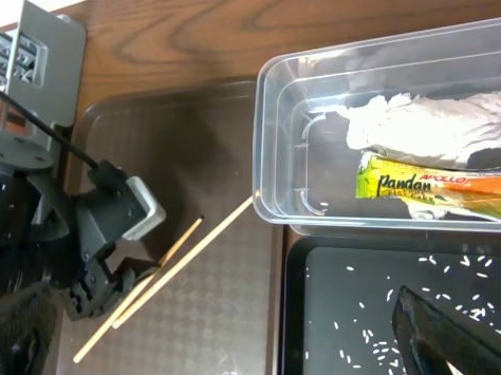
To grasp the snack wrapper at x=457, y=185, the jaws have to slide right.
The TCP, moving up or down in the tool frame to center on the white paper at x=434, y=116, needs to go 9 mm up.
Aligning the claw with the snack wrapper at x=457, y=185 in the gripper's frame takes 189 mm right and 40 mm down.
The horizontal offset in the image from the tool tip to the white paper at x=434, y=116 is 175 mm right.
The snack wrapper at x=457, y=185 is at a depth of 273 mm.
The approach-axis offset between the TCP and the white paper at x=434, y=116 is 208 mm.
